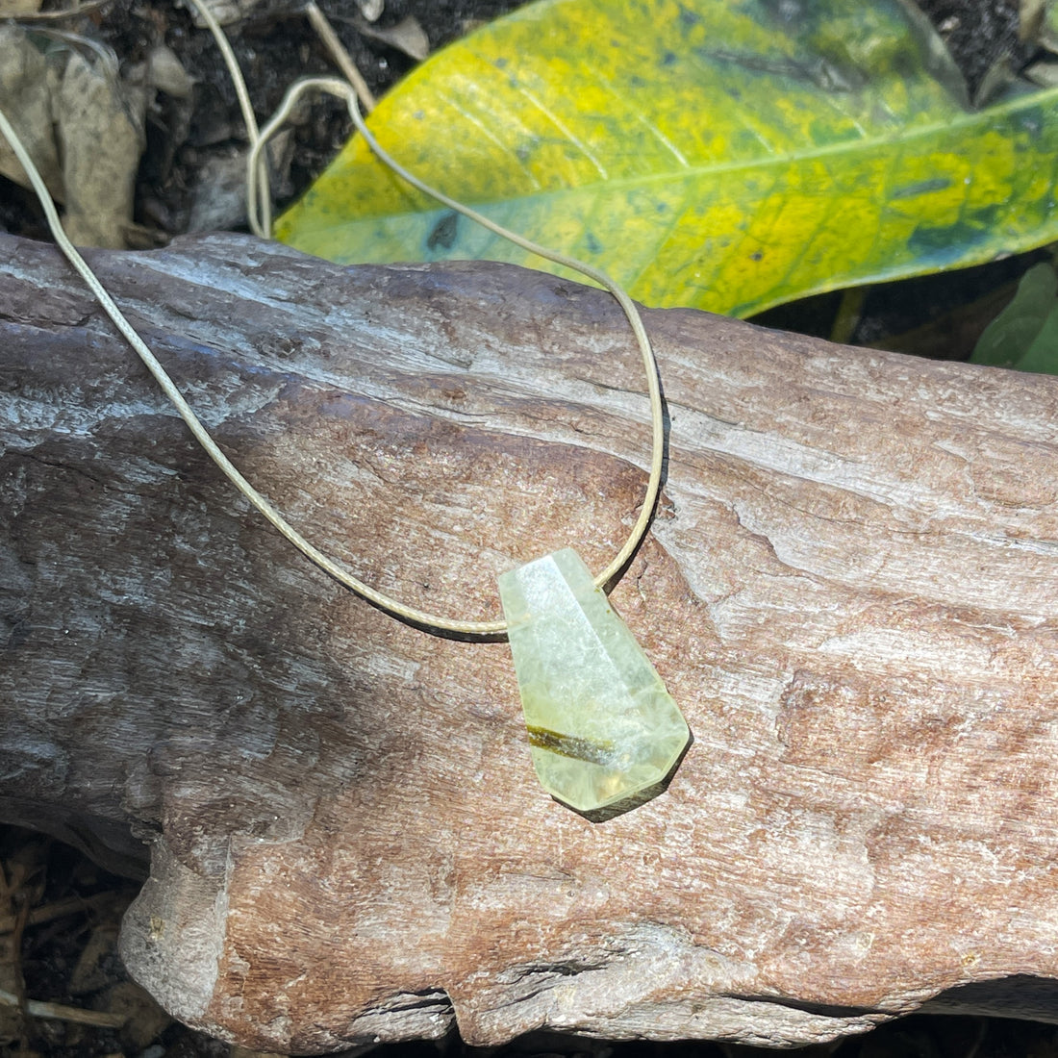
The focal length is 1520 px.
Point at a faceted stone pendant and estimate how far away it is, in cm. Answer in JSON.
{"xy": [586, 688], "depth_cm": 21.3}
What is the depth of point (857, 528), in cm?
21.4
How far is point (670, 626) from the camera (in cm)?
21.2
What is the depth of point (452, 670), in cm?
21.2
